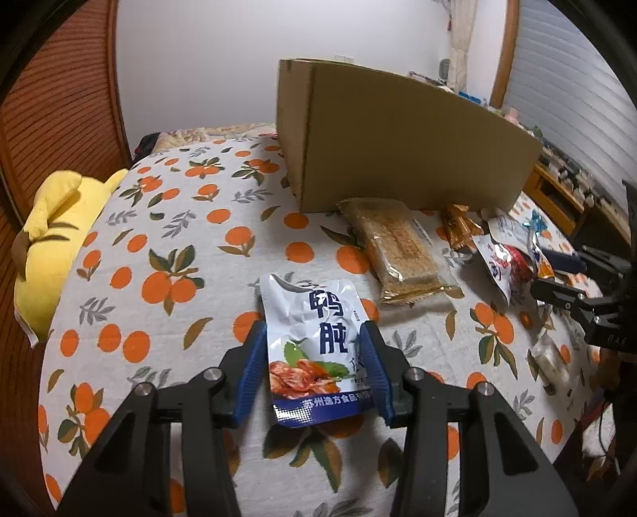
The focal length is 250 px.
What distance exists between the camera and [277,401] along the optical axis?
0.293ft

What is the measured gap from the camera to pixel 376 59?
1.526 meters

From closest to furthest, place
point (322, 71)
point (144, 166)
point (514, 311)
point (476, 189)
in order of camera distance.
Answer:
point (322, 71)
point (514, 311)
point (476, 189)
point (144, 166)

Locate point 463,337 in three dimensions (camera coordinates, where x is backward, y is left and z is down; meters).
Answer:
(-0.137, -0.098, 0.049)

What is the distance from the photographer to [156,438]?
0.048 metres

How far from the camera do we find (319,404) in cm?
9.1

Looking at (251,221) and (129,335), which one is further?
(251,221)

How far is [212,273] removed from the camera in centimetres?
15.2

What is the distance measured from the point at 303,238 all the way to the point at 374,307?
0.074m

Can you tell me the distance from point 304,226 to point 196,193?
11.7cm

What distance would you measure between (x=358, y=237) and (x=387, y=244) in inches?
1.12

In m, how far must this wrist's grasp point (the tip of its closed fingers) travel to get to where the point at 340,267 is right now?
0.053

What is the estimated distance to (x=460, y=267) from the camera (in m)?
0.182

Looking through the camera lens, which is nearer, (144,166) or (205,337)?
(205,337)

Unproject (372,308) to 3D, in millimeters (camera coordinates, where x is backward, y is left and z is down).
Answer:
(-147, -35, 27)

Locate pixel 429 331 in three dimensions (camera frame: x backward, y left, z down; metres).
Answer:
(-0.138, -0.071, 0.042)

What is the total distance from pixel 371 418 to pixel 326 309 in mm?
61

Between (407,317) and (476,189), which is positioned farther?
(476,189)

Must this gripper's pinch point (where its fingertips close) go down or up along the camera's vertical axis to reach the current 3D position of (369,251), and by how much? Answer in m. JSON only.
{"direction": "up", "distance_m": 0.044}

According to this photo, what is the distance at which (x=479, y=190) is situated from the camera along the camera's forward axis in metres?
0.223

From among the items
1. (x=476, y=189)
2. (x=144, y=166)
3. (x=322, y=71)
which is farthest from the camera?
(x=144, y=166)

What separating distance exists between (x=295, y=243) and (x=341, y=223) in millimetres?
47

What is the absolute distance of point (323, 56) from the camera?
144.3cm

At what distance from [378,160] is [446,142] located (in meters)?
0.067

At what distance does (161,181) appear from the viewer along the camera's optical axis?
9.01 inches

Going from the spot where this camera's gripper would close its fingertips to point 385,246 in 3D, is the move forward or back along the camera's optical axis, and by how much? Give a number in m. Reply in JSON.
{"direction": "forward", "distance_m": 0.028}

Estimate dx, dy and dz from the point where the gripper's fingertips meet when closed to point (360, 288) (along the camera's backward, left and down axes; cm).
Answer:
(-2.6, -2.9, -1.9)
